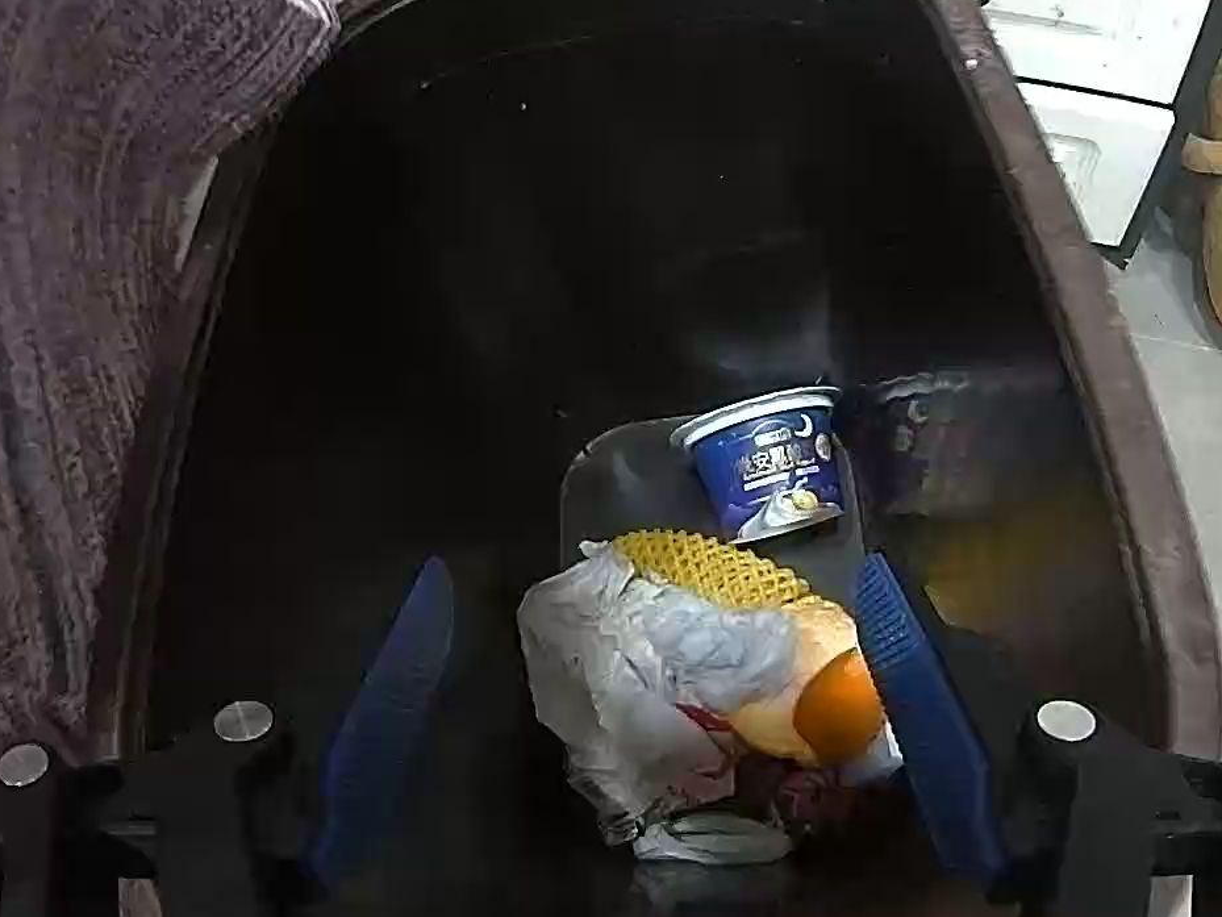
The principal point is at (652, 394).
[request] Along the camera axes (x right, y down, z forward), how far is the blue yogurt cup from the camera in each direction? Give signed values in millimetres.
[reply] (52, 49, 380)
